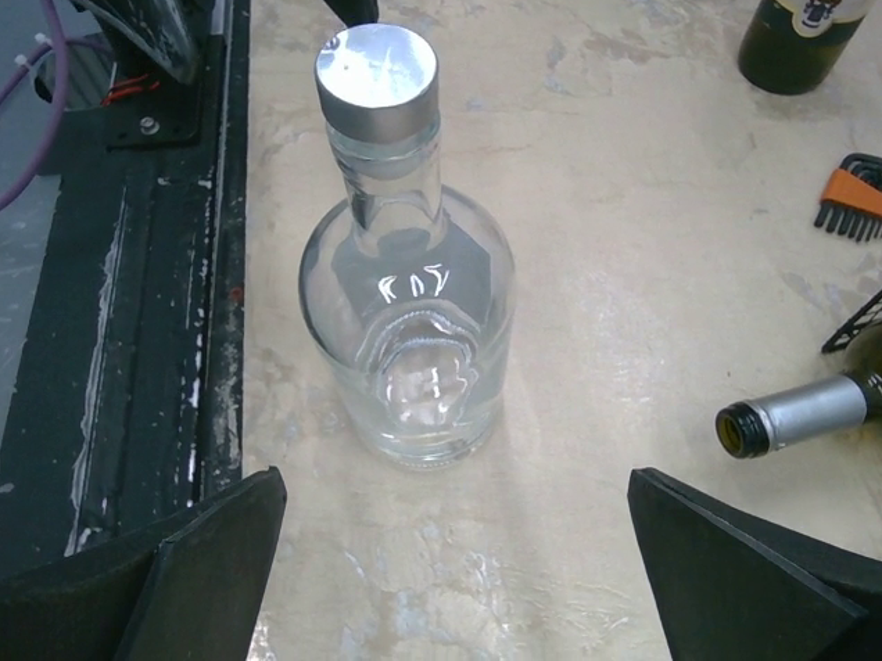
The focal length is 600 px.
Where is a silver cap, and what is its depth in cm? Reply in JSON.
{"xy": [375, 61], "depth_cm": 15.8}
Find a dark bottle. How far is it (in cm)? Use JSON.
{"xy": [803, 27], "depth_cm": 43.6}
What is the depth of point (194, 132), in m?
0.46
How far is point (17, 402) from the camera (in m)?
0.36
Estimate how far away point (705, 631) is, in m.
0.10
